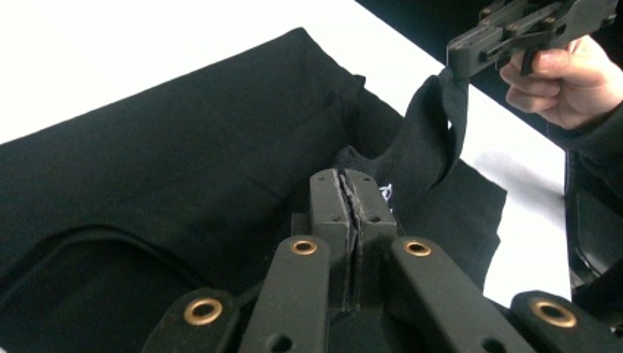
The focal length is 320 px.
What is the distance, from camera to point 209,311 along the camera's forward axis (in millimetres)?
57

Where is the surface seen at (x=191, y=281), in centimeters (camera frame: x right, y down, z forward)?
(-6.9, 6.0, 18.2)

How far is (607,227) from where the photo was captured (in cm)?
94.9

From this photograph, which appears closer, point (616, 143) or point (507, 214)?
point (616, 143)

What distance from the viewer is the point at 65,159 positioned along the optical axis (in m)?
0.193

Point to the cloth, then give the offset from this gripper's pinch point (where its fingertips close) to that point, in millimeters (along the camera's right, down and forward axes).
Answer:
(182, 168), offset (-99, -13, 109)

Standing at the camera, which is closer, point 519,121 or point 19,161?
point 19,161

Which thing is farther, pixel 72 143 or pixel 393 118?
pixel 393 118

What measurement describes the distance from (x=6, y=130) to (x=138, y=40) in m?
0.137

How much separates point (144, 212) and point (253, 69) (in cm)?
18.3

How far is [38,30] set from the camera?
9.86 inches

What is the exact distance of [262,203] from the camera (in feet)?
0.755

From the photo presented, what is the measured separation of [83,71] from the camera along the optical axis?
0.799 ft

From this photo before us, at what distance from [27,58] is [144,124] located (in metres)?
0.099

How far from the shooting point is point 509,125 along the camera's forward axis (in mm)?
490

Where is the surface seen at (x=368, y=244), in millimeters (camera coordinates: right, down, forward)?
(15, 18, 83)

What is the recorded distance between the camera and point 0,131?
7.60 inches

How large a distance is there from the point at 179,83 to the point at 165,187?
0.105m
